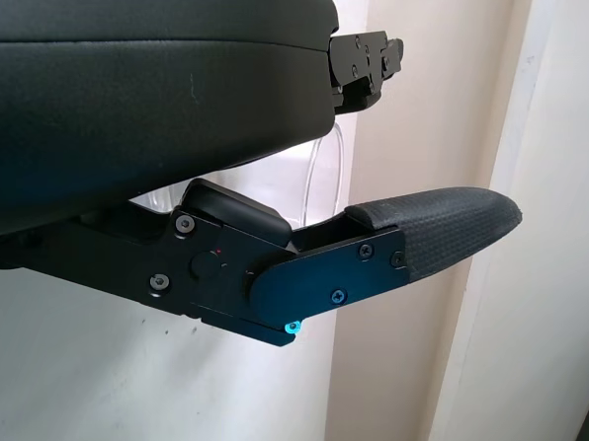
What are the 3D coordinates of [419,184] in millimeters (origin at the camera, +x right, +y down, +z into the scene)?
(222, -64, 685)

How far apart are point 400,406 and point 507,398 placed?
8.81 inches

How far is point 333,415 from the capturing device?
36.73 inches

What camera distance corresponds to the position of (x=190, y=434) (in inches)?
9.48

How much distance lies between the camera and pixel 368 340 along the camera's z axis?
0.835m

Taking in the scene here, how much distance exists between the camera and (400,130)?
66.8cm

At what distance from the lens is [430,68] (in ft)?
2.052

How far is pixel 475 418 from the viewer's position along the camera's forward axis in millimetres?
834

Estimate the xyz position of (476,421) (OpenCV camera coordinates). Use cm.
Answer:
(39.5, 43.6, 83.6)

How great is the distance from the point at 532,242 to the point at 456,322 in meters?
0.199

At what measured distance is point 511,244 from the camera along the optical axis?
0.700 m

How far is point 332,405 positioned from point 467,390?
307 mm

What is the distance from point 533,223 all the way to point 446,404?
15.48 inches

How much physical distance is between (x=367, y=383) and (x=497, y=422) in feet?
0.933

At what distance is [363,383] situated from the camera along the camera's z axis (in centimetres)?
88.2

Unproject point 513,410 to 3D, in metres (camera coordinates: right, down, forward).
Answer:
(0.462, 0.402, 0.812)

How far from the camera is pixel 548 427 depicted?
816mm
